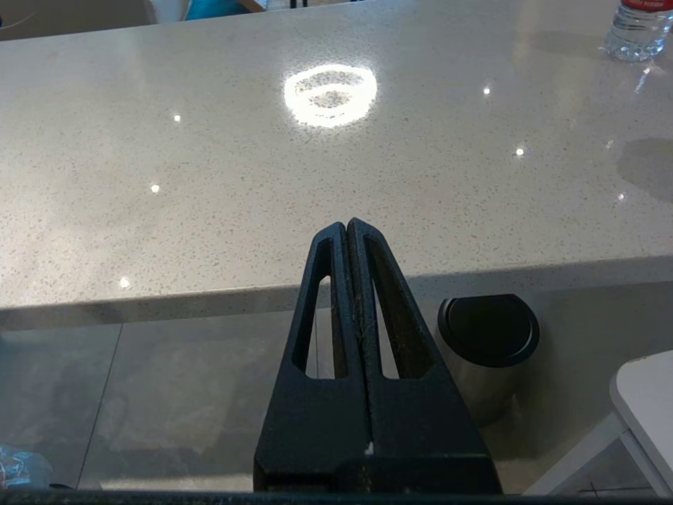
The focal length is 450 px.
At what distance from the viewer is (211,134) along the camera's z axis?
20.90 inches

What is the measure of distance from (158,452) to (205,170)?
2.855ft

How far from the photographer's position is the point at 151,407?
1.143 meters

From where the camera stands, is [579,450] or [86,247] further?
[579,450]

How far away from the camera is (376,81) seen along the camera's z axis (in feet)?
1.931

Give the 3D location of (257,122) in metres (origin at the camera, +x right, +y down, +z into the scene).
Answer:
(-0.096, -0.157, 0.543)

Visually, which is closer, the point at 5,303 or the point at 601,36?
the point at 5,303

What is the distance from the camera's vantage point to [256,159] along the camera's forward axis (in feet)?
1.620

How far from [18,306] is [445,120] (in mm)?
472

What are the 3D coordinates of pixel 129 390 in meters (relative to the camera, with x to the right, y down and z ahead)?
(-0.557, 0.371, 1.174)

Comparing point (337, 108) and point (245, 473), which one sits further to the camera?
point (245, 473)

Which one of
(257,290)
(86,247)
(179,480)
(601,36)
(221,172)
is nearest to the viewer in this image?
(257,290)

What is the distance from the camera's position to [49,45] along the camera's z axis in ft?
2.394

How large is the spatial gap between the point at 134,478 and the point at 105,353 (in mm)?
375

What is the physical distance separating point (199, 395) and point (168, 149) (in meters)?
0.831

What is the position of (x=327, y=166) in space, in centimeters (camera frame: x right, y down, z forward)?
(-1.0, -9.0, 48.0)

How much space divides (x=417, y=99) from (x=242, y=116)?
216 mm

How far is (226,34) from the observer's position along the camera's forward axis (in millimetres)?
714

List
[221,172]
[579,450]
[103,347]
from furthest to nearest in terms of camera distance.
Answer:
[103,347], [579,450], [221,172]

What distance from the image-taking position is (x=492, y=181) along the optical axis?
0.454 metres

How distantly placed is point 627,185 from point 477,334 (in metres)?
0.535

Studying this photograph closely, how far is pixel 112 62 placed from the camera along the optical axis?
2.213 feet

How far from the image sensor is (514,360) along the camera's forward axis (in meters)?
0.886
